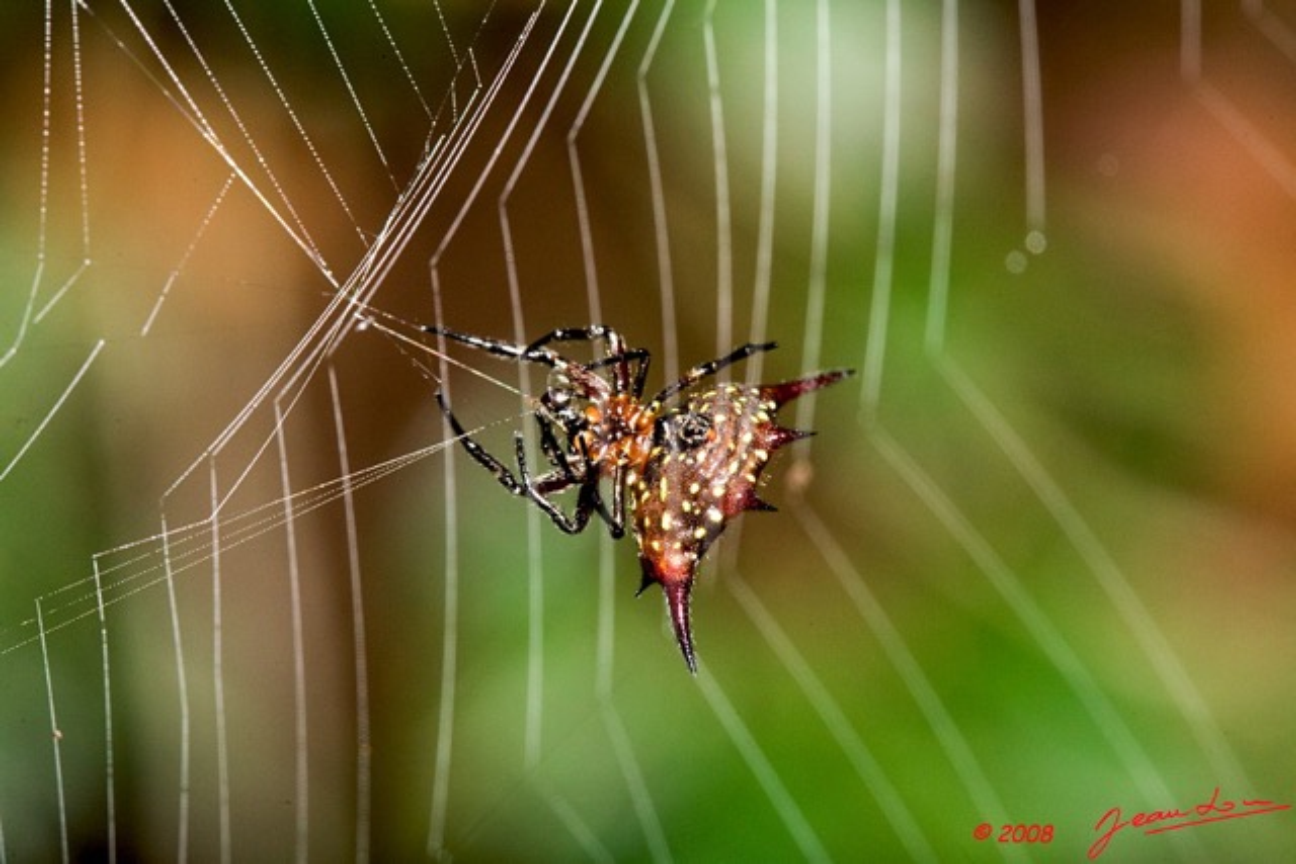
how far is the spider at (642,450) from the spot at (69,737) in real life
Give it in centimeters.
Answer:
3 centimeters.
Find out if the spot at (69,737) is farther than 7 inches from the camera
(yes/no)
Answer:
No.
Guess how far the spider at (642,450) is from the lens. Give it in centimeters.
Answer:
7 centimeters.
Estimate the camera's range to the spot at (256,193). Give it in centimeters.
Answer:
9 centimeters.
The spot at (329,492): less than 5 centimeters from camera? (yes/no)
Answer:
No.
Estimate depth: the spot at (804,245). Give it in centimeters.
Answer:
8 centimeters.
